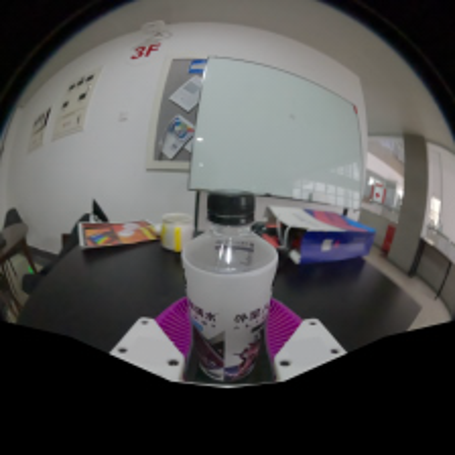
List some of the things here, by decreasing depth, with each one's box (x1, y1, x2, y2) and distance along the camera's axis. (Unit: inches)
- gray bulletin board: [146, 55, 207, 171], 44.0 in
- glass whiteboard: [189, 57, 364, 209], 33.5 in
- blue cardboard box: [268, 207, 376, 264], 18.8 in
- colorful magazine: [79, 221, 158, 248], 17.7 in
- white and yellow mug: [160, 213, 193, 252], 17.3 in
- clear bottle with black cap: [183, 191, 278, 382], 3.5 in

